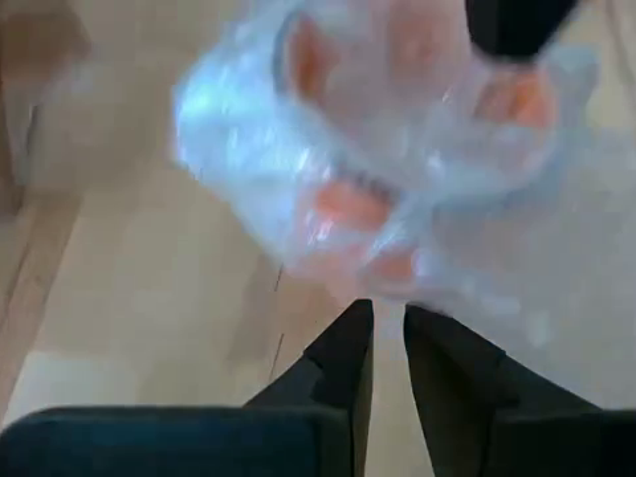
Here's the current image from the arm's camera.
Measure pixel (619, 240) to pixel (239, 317), straight line. Use centimetres. No need to be exact. -> Roughly 21 centimetres in a straight line.
What's the depth of pixel (607, 70) in this frame? Use centimetres. No need to be exact. -> Maybe 29 centimetres.
Please compare pixel (62, 285) and pixel (473, 386) and say which is nearer to the camera. -> Pixel (473, 386), it seems.
Looking at this photo, what's the depth of pixel (239, 317)? Use centimetres. No need to be exact. -> The depth is 19 centimetres.
